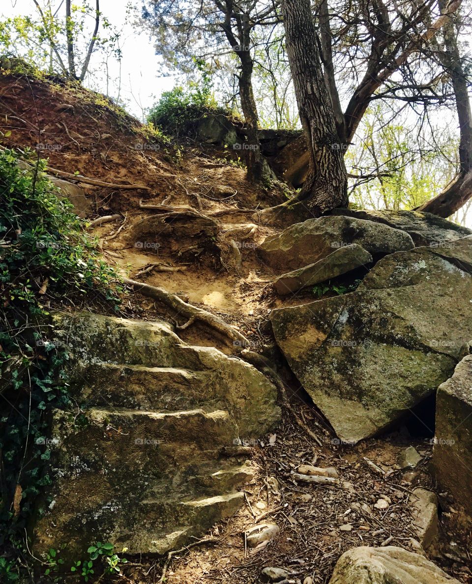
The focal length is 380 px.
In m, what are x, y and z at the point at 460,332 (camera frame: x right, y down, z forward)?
(2.79, 0.50, 4.73)

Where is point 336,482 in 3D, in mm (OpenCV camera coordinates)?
(997, 1894, 3777)

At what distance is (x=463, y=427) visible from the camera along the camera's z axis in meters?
3.36

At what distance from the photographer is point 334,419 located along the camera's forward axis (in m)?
4.33

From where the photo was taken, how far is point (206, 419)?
3.83 metres

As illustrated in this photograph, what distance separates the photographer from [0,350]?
3361 millimetres

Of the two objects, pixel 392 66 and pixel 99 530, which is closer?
pixel 99 530

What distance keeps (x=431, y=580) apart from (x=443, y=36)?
32.5ft

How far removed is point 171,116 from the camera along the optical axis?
37.1 ft

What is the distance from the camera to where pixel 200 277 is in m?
6.66

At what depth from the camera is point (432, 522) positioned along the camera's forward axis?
10.8 ft

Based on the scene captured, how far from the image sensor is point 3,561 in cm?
275

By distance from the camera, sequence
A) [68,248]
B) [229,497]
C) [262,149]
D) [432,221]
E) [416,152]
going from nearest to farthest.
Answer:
[229,497]
[68,248]
[432,221]
[416,152]
[262,149]

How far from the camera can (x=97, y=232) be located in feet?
22.0

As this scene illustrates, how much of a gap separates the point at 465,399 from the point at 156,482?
2847 millimetres

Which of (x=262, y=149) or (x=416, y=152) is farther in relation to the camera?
(x=262, y=149)

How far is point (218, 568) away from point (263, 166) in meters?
9.04

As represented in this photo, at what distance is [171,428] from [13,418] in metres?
1.36

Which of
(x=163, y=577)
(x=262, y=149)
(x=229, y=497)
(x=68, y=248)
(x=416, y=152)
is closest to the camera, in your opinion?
(x=163, y=577)

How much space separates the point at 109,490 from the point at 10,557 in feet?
2.56

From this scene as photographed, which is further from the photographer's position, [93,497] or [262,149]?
[262,149]

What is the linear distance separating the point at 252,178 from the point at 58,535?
855 centimetres

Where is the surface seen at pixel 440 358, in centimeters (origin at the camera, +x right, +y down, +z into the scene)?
(243, 79, 452)
